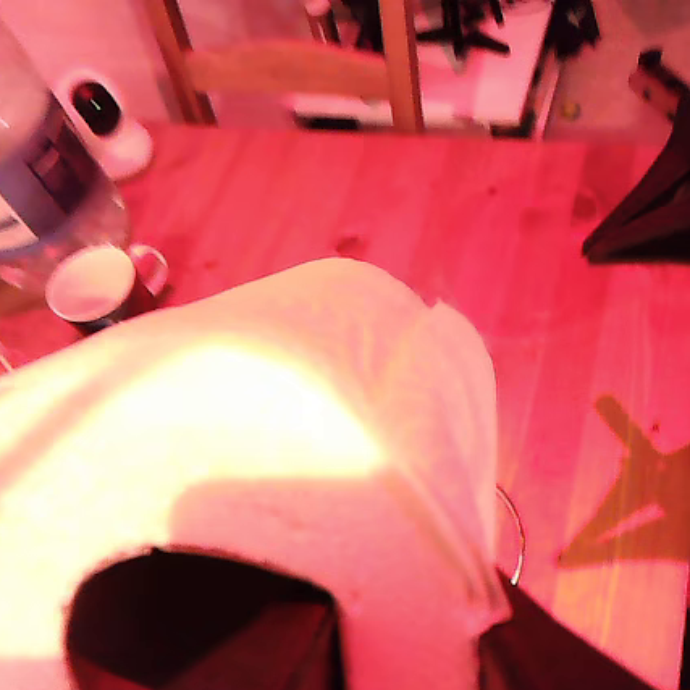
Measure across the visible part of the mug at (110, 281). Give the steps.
Physical span: about 11.8 cm
Opposite edges: (48, 306), (165, 260)
Apparent span = sqrt((165 - 48)^2 + (306 - 260)^2) = 126 px
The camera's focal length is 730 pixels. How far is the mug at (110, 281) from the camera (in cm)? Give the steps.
Distance = focal length * physical span / apparent span = 730 * 11.8 / 126 = 68.4 cm
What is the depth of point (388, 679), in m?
0.102
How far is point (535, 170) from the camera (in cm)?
73.9
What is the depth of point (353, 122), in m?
1.385
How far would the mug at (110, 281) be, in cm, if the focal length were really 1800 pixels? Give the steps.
Distance = focal length * physical span / apparent span = 1800 * 11.8 / 126 = 168.6 cm
